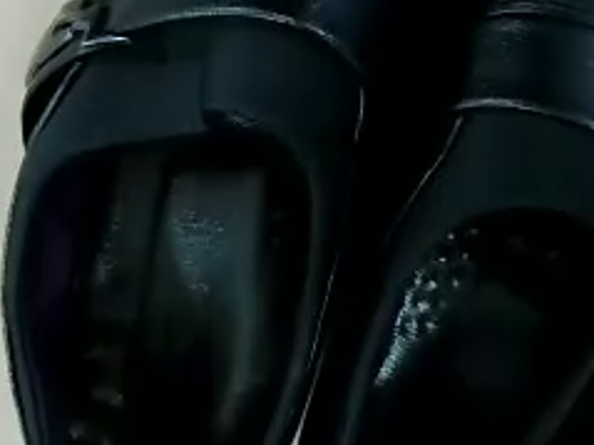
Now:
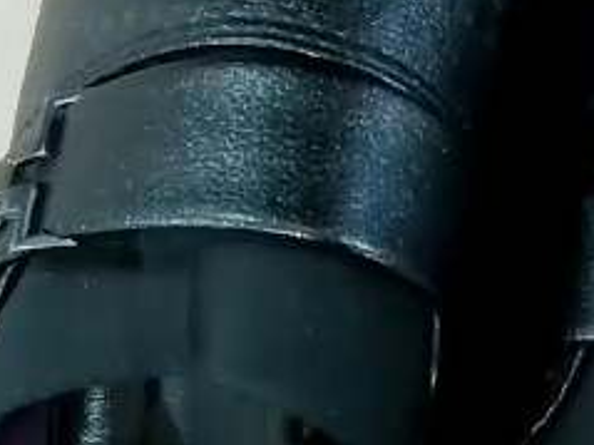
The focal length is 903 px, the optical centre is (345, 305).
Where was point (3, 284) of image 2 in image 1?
[69, 77]
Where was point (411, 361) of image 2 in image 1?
[344, 113]
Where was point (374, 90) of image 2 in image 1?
out of view
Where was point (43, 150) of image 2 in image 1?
out of view
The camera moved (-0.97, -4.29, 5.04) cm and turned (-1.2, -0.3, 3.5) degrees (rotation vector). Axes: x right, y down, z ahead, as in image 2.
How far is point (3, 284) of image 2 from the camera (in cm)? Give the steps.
Match in image 1: (69, 77)
Lens distortion: too large to triangulate
Depth ~ 11.3 cm
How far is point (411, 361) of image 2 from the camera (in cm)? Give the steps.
Match in image 1: (344, 113)
Lens distortion: small
Corrected for the turn = (344, 113) rotated by (1.2, 0.3, -3.5) degrees = (336, 93)
Parallax in y = 93 - 361 = -268 px
Pixels from centre = 93 - 305 = -212 px
Depth = (focal length * move down - pixels from centre * move ahead) / parallax = (903 * (-4.29) - (-212) * 5.04) / (-268) = (-3873.87 - (-1068.48)) / (-268) = -2805.39 / (-268) = 10.5 cm
